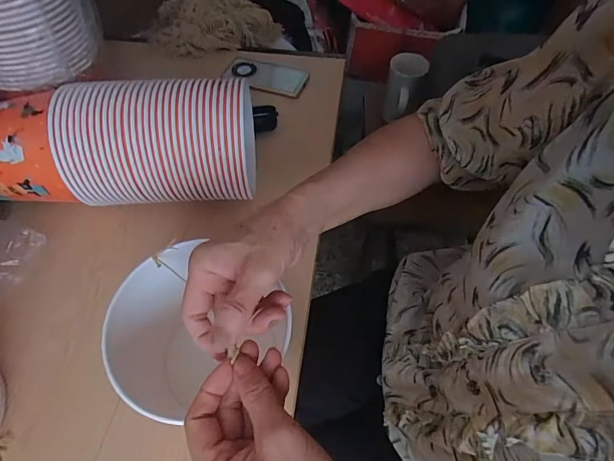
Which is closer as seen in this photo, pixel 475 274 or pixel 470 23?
pixel 475 274

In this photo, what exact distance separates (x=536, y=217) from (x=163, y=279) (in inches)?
13.13

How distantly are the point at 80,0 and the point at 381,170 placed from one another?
1.462 feet

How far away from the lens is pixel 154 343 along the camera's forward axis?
376 millimetres

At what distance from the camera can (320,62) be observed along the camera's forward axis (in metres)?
0.76

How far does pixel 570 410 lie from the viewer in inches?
8.87

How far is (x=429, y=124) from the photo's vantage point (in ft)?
1.25

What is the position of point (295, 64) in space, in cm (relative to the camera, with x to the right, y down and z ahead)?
(-2.6, -34.1, 74.4)

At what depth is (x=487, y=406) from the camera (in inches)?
11.26

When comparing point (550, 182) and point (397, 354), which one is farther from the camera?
point (397, 354)

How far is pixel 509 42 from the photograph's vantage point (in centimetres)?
79.2

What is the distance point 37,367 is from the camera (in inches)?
15.90

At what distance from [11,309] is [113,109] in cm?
26.8

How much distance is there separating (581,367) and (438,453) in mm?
163

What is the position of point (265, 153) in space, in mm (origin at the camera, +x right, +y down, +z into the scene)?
(-119, -215, 1002)

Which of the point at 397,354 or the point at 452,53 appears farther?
the point at 452,53

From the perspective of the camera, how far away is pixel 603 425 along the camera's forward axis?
0.21 m

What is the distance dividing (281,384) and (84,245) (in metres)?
0.37

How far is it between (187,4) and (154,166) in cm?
47.6

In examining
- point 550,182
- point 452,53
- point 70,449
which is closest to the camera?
point 550,182

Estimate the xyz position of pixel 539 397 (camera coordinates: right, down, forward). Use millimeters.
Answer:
(150, 109, 243)

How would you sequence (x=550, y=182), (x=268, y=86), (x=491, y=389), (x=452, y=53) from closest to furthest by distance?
1. (x=550, y=182)
2. (x=491, y=389)
3. (x=268, y=86)
4. (x=452, y=53)

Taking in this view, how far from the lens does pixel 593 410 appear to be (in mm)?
216
